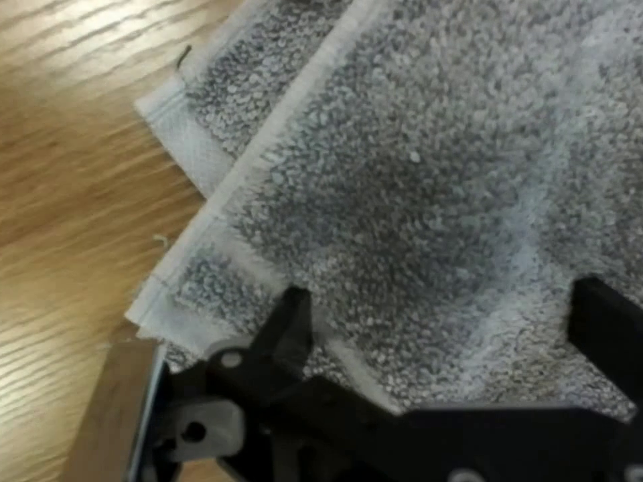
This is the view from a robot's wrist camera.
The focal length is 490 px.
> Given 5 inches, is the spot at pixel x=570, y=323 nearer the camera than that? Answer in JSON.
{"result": false}
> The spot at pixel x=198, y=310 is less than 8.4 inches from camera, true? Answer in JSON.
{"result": true}
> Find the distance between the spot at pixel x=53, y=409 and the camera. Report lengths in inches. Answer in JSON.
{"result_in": 7.0}
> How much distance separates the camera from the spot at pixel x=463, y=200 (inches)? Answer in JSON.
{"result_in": 6.1}
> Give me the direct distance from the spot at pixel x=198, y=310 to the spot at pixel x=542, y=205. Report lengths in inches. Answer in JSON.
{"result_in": 4.7}
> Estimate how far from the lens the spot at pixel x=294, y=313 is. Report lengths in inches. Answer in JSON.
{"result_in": 5.3}
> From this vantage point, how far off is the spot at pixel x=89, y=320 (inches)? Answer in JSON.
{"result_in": 6.7}
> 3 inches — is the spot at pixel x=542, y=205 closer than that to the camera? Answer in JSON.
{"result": false}
